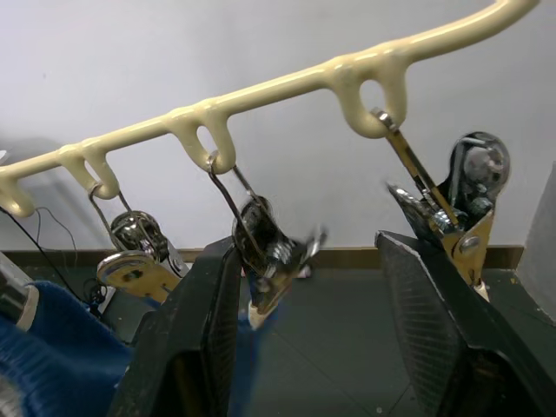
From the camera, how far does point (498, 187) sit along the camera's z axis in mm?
89

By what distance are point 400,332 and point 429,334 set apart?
0.017 metres

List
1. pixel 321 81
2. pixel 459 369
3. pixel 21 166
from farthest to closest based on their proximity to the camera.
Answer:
pixel 21 166 → pixel 321 81 → pixel 459 369

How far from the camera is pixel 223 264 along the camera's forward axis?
0.268 ft

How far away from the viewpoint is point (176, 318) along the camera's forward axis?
0.213 ft

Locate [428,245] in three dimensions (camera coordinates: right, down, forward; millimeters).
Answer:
(37, 10, 84)

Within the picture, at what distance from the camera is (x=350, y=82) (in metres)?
0.083

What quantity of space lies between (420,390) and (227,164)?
77 millimetres

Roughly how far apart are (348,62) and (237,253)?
0.056 m

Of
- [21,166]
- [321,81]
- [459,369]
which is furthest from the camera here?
[21,166]

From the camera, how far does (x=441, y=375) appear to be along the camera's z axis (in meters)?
0.065

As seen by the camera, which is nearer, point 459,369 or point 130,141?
point 459,369

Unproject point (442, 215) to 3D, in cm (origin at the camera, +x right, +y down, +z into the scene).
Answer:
(4.5, 0.2, 9.2)

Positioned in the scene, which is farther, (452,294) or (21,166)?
(21,166)

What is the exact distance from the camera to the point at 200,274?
78mm

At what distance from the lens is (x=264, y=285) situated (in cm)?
11.0

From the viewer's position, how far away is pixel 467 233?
0.305 ft

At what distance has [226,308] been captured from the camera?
7.6cm

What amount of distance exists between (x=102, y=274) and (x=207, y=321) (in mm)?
81

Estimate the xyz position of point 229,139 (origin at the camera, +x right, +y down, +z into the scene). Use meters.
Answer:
(-0.015, -0.020, 0.102)

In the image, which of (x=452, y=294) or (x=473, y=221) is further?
(x=473, y=221)

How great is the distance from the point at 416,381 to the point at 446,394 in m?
0.013

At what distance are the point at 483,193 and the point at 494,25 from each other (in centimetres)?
4.1
